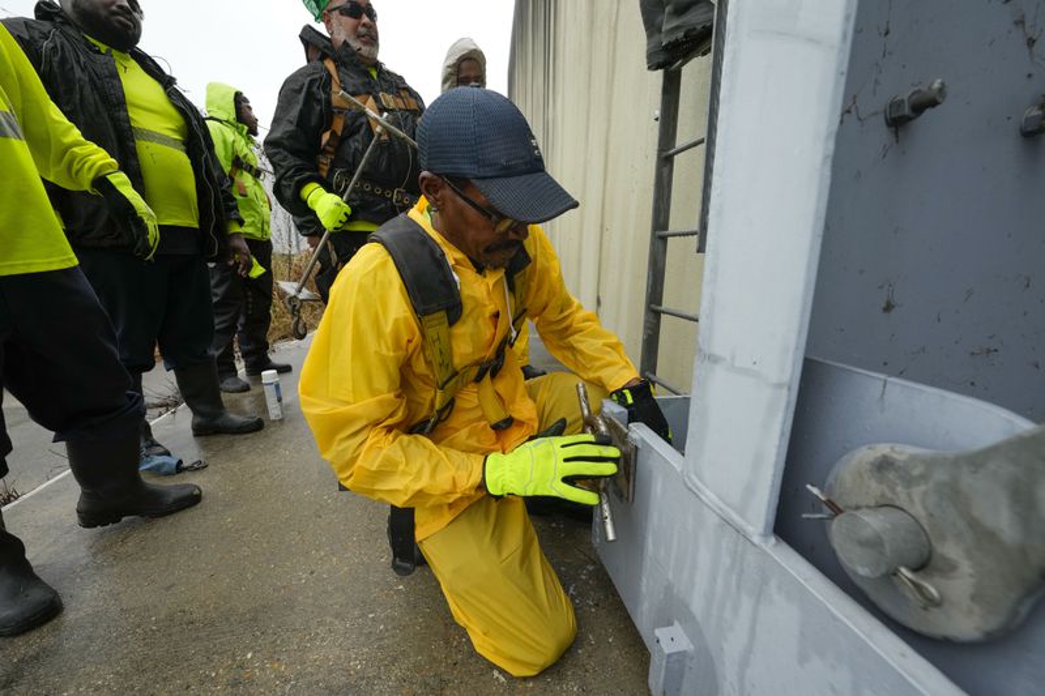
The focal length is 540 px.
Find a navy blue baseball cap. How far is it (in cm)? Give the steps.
Position in the image: (490, 153)
Opposite edges: (431, 103), (562, 213)
Apparent span = √((562 − 431)² + (213 − 103)²) = 171 px
Actual span ≈ 28.8 cm
Distance = focal length × actual span / apparent span = 540 × 28.8 / 171 = 90.9 cm
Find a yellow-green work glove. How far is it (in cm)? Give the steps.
Position in the image: (551, 468)
Opposite edges: (483, 475), (619, 458)
Apparent span = √((619 − 483)² + (475 − 458)²) = 137 px
Actual span ≈ 22.1 cm
Distance = focal length × actual span / apparent span = 540 × 22.1 / 137 = 87.1 cm
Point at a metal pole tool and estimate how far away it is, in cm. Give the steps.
Position in the image: (604, 483)
Opposite edges: (581, 381), (611, 541)
Apparent span = √((611 − 581)² + (541 − 381)²) = 163 px
Actual span ≈ 27.6 cm
Distance = focal length × actual span / apparent span = 540 × 27.6 / 163 = 91.4 cm
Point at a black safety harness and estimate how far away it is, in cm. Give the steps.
Position in the image: (438, 350)
Opposite edges: (412, 572), (438, 243)
Apparent span = √((438 − 412)² + (572 − 243)²) = 330 px
Actual span ≈ 58.0 cm
Distance = focal length × actual span / apparent span = 540 × 58.0 / 330 = 94.9 cm
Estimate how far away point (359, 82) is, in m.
1.615
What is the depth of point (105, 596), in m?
1.079
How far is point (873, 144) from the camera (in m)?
0.747
